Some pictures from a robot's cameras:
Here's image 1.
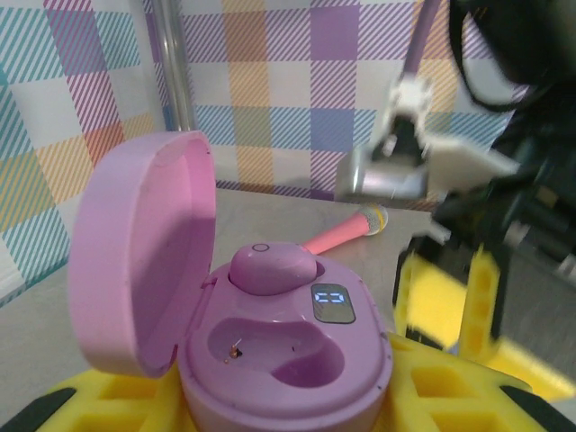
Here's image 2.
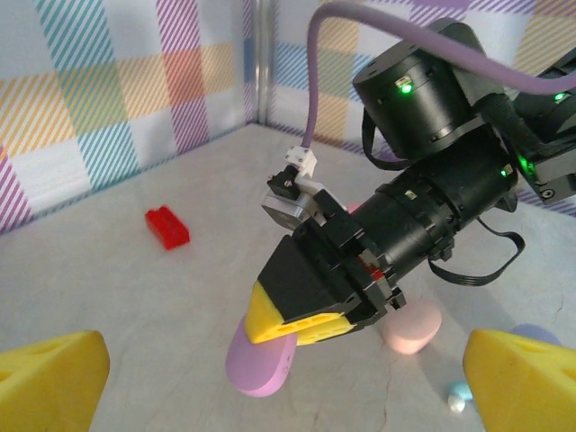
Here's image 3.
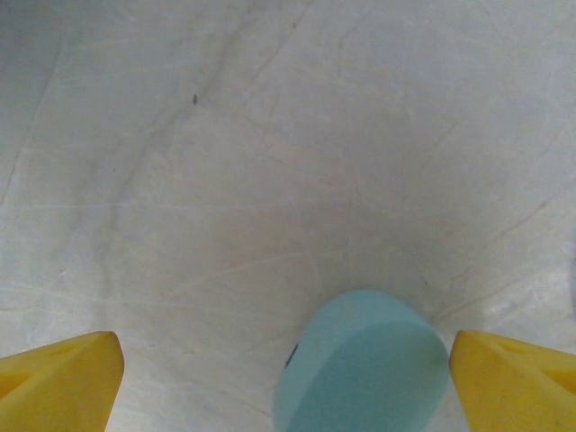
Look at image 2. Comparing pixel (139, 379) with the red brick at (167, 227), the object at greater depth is the red brick at (167, 227).
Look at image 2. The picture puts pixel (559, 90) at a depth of seven inches.
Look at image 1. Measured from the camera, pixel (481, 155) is seven inches away.
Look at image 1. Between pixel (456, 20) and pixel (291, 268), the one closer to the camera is pixel (291, 268).
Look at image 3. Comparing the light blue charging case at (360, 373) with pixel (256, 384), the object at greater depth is pixel (256, 384).
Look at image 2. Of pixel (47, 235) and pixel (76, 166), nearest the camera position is pixel (47, 235).
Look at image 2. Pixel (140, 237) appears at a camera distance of seventeen inches.
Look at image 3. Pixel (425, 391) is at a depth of four inches.
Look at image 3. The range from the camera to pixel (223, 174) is five inches.
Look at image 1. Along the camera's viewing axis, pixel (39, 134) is twenty inches out.
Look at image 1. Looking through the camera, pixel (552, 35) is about six inches away.
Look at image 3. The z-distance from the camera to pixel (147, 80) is five inches.
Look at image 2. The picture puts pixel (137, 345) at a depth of twelve inches.
